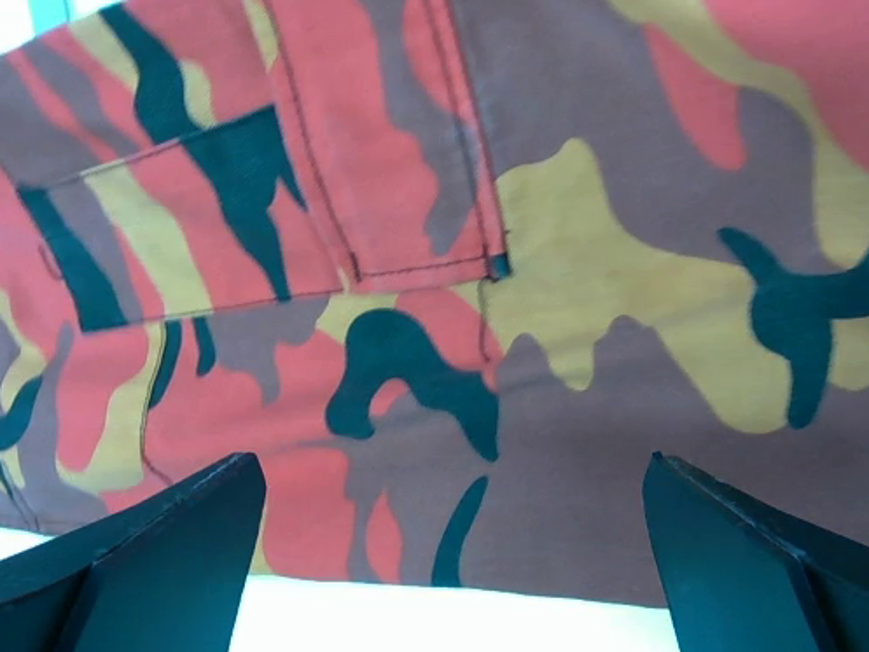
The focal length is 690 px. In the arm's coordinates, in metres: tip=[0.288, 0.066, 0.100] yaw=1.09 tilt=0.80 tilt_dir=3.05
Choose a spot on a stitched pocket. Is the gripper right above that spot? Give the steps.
Stitched pocket: at (369, 130)
Going straight down, the gripper lands at: (542, 407)
Offset right in the image ≈ -0.052 m
Offset up in the image ≈ 0.088 m
Image right, in the arm's axes = (cos(yaw), sin(yaw)) = (cos(1.09), sin(1.09)) = (0.462, 0.887)
Image up, in the arm's axes = (-sin(yaw), cos(yaw)) = (-0.887, 0.462)
Move = offset right × image right + offset up × image up = -0.052 × (0.462, 0.887) + 0.088 × (-0.887, 0.462) = (-0.102, -0.005) m
Goal = tip + move = (0.288, 0.066) + (-0.102, -0.005) = (0.186, 0.061) m
Length of the move = √((-0.102)² + (-0.005)²) = 0.102 m
Lined up (within 0.02 m)? 0.102 ≥ 0.02, so no
